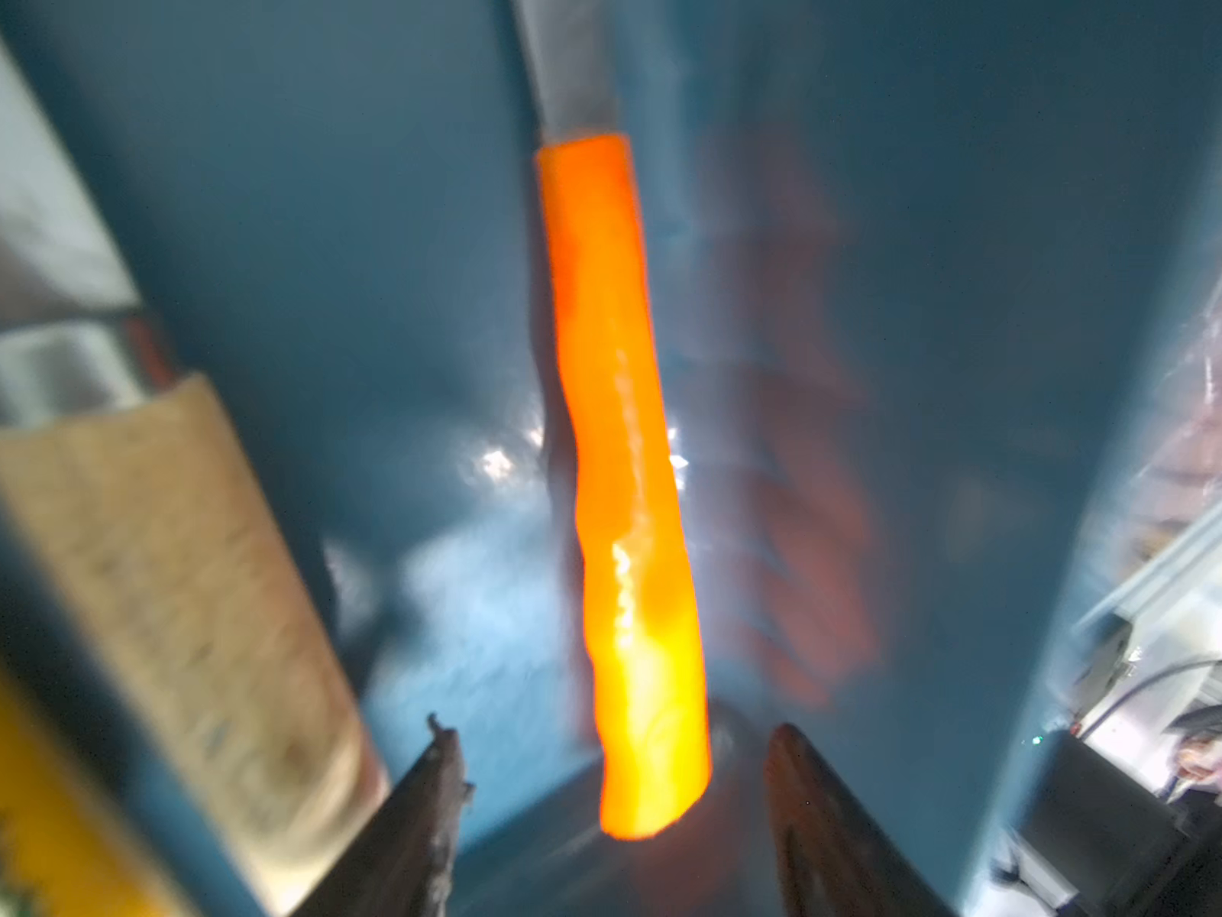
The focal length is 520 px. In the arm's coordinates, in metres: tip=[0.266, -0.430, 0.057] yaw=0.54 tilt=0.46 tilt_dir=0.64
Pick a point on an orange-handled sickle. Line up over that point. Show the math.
Orange-handled sickle: pixel (614, 399)
Going straight down, the gripper lands at: (558, 637)
Error right in the image ≈ 0.008 m
Error up in the image ≈ 0.057 m
Image right, in the arm's axes = (cos(yaw), sin(yaw)) = (cos(0.54), sin(0.54)) = (0.858, 0.514)
Image up, in the arm's axes = (-sin(yaw), cos(yaw)) = (-0.514, 0.858)
Move = error right * image right + error up * image up = 0.008 * (0.858, 0.514) + 0.057 * (-0.514, 0.858) = (-0.022, 0.053) m
New position = tip + move = (0.266, -0.430) + (-0.022, 0.053) = (0.244, -0.377) m
Length of the move = sqrt((-0.022)^2 + 0.053^2) = 0.057 m
Lined up before the move (within 0.02 m)? 0.057 >= 0.02, so no
